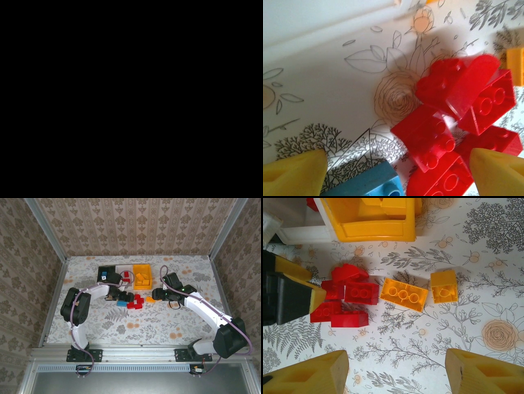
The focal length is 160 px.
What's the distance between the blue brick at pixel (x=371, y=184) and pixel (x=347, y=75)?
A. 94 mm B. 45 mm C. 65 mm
C

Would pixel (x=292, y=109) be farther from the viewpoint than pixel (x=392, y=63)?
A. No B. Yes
A

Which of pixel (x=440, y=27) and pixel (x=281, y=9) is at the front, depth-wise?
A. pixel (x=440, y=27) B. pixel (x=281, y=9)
B

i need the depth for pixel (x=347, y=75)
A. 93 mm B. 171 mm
A

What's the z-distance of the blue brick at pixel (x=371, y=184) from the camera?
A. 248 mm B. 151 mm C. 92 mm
C

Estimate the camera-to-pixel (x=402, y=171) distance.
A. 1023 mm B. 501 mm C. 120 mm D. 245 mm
C

